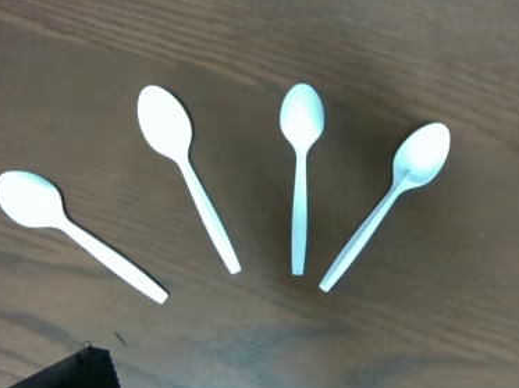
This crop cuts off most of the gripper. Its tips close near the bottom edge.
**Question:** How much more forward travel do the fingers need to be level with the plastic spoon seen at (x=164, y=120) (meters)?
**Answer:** 0.290 meters

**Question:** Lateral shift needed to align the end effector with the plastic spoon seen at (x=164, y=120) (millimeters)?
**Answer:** left: 126 millimeters

